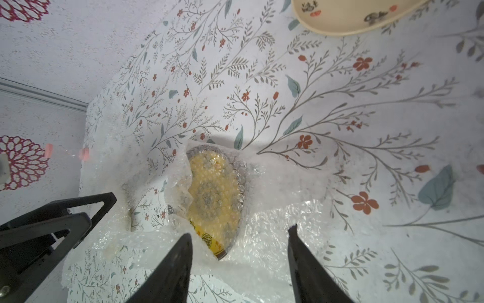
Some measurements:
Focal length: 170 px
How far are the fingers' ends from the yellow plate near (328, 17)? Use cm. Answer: 23.8
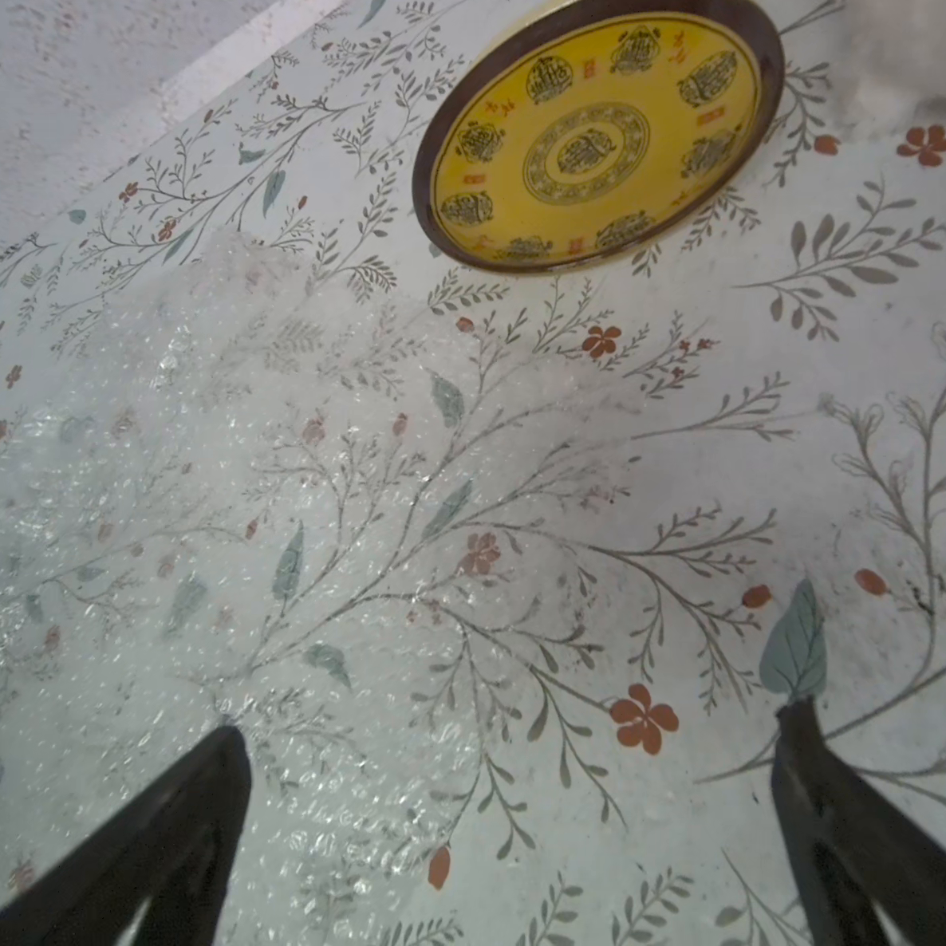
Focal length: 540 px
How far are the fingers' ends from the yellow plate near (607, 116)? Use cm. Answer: 23.9
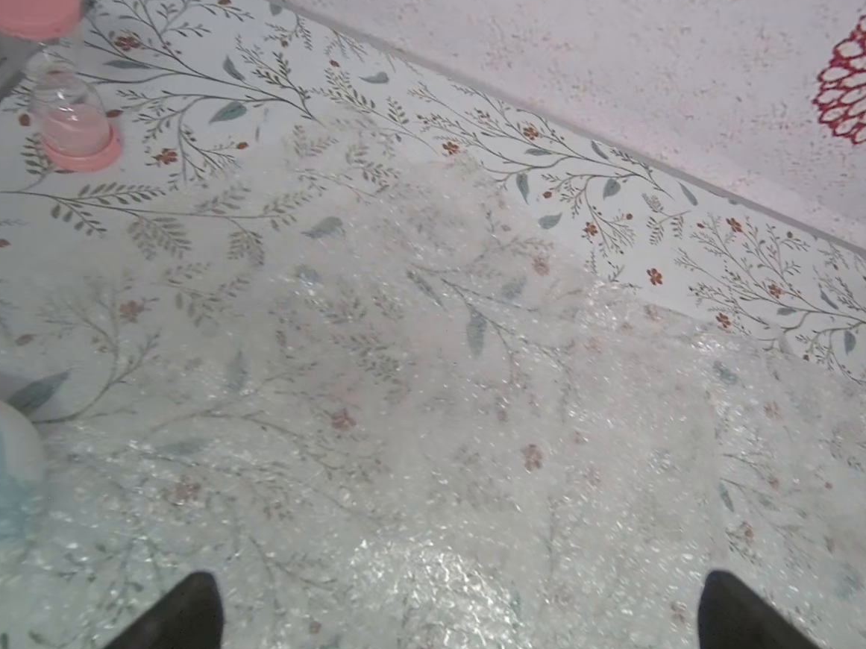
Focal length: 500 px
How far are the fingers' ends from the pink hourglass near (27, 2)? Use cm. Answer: 33.8
